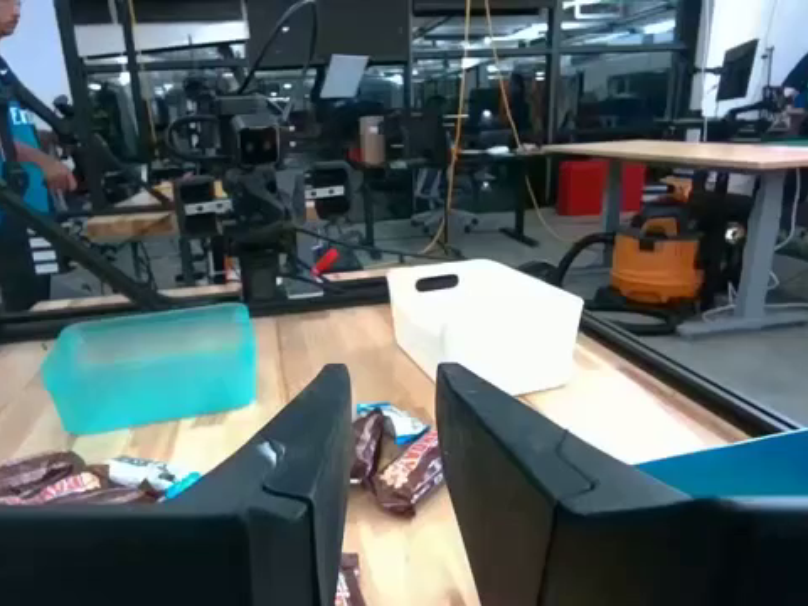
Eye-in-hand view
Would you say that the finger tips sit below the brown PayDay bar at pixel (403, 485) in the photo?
No.
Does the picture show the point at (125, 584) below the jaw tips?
Yes.
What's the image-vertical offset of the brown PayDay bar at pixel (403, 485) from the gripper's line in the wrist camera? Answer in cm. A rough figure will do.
Estimate: 19 cm down.
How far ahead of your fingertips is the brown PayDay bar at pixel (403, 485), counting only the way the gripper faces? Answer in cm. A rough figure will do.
Approximately 20 cm.
